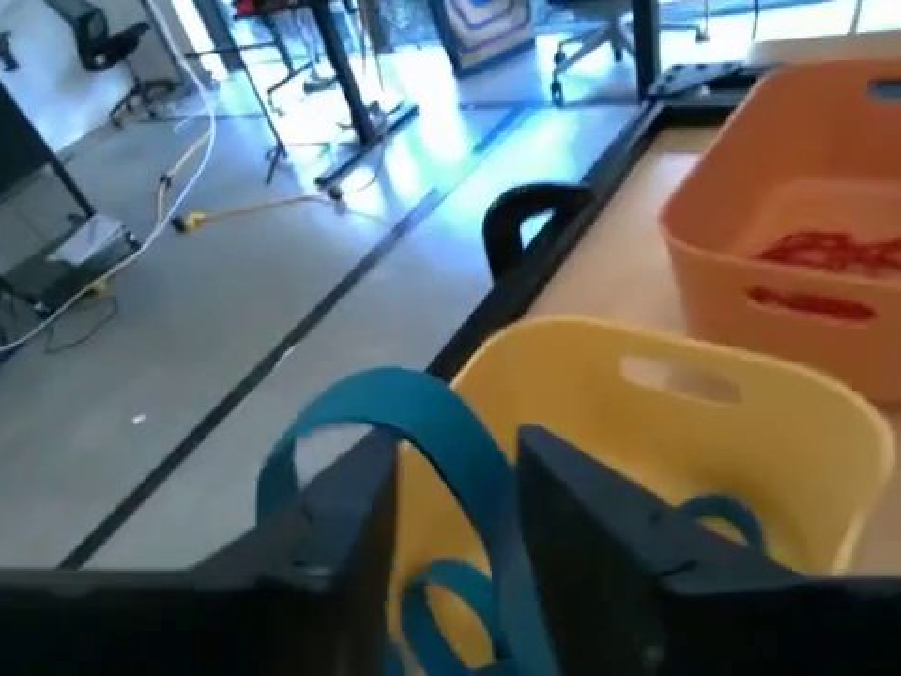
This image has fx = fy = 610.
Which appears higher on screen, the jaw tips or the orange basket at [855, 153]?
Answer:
The orange basket at [855, 153] is higher in the camera image.
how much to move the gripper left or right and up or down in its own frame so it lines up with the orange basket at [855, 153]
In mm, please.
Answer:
You'd move 264 mm right and 39 mm up.
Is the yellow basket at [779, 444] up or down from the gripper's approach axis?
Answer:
Move down.
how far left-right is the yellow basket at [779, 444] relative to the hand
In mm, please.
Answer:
127 mm right, approximately.
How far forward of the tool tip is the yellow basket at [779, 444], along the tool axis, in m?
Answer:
Around 0.100 m to go.
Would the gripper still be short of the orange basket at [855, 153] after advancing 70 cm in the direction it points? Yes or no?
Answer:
no
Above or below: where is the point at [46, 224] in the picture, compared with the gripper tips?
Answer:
The point at [46, 224] appears above the gripper tips in the picture.
